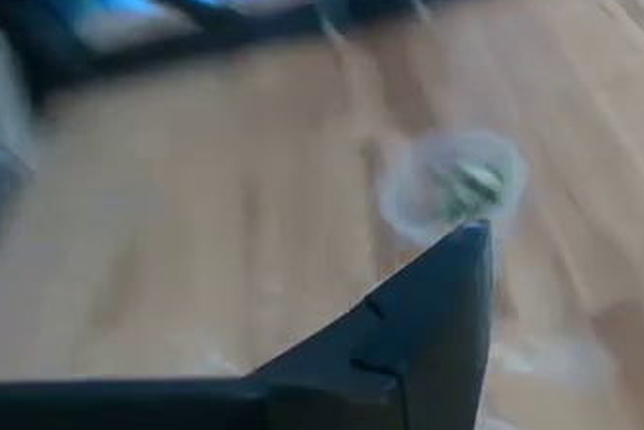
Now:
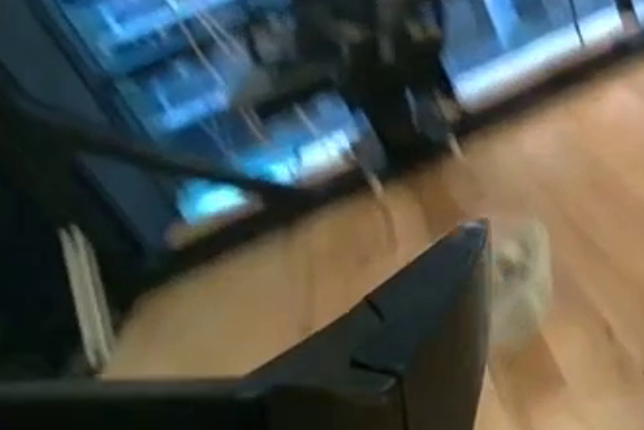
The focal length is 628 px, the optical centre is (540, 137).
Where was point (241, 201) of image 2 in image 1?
[172, 15]
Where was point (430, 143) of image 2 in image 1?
[395, 1]
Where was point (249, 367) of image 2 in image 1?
[191, 218]
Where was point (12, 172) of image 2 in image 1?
out of view
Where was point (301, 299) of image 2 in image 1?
[247, 152]
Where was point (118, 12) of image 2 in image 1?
out of view
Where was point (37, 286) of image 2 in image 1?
out of view
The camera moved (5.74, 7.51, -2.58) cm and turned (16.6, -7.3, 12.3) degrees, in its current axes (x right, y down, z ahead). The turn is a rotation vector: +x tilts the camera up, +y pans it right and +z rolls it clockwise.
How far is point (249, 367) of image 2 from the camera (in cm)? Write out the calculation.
Same point in image 1: (191, 218)
Lens distortion: small
Without the rotation = (191, 218) rotated by (-16.6, 7.3, -12.3) degrees = (306, 473)
Shift in y = 473 - 367 = 106 px
Pixels from centre = 473 - 137 = 336 px
Depth = (focal length * move down - pixels from centre * move ahead) / shift = (628 * 7.51 - 336 * (-2.58)) / 106 = (4716.28 - (-866.88)) / 106 = 5583.16 / 106 = 52.7 cm
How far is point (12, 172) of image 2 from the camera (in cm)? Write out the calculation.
Same point in image 1: out of view, so can't triangulate
Depth ≈ 66.4 cm
